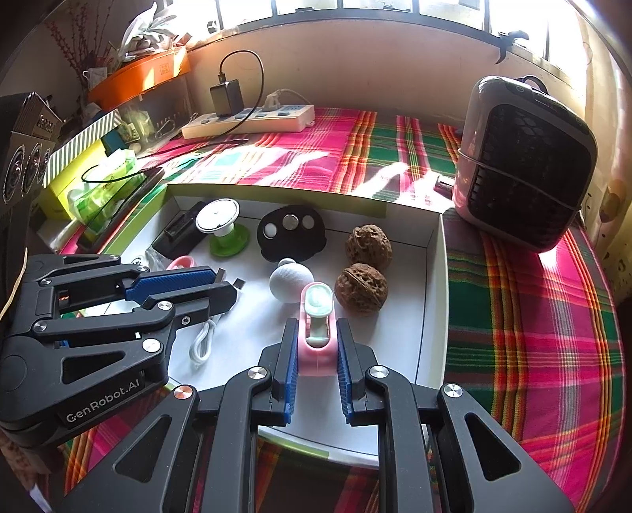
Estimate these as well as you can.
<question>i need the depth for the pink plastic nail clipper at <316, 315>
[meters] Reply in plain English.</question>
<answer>0.111 metres from the camera.</answer>
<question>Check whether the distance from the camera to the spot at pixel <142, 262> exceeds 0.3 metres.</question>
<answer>no</answer>
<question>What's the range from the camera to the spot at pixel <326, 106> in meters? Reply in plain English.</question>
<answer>Somewhere near 0.422 metres.</answer>
